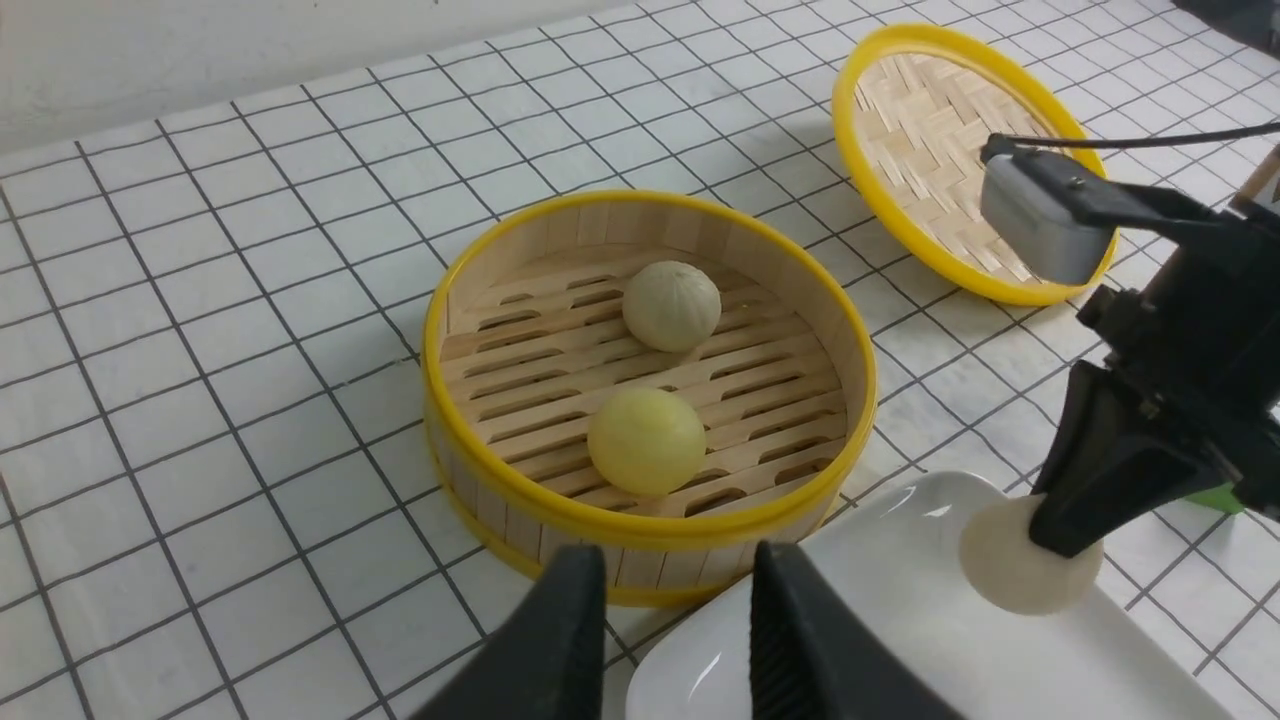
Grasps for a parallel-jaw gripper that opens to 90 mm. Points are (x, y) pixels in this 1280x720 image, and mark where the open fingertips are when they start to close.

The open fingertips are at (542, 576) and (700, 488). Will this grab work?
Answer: No

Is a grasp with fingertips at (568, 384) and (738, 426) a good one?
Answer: No

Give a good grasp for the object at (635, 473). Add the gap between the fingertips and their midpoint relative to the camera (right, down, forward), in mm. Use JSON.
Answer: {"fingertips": [[565, 436], [721, 474]], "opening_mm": 78, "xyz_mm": [-1, 41, 437]}

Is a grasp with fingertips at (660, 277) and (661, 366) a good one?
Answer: Yes

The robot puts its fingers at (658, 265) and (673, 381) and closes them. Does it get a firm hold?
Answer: Yes

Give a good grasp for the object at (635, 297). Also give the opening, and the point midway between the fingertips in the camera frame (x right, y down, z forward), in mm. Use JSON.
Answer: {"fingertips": [[600, 319], [737, 323]], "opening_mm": 76, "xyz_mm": [13, -28, 496]}

